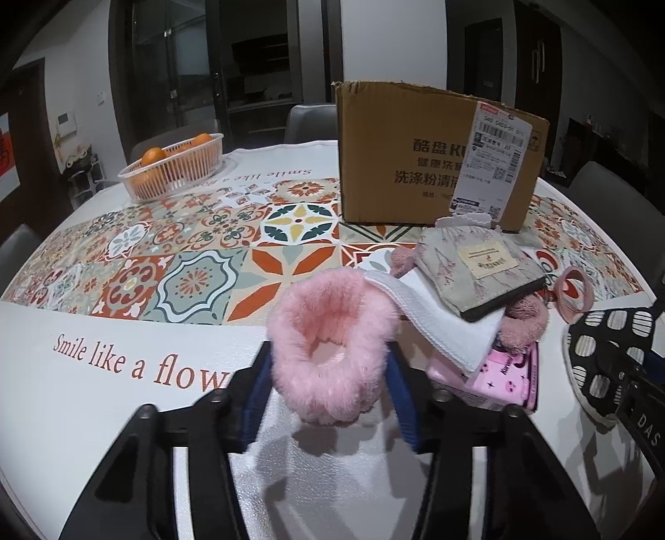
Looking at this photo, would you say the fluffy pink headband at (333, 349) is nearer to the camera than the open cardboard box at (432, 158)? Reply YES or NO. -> YES
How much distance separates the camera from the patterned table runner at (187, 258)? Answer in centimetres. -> 25 centimetres
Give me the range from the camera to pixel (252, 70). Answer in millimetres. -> 2528 millimetres
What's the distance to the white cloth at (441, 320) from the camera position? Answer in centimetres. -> 13 centimetres
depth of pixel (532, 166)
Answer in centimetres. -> 20 centimetres
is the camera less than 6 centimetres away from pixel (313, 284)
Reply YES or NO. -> NO
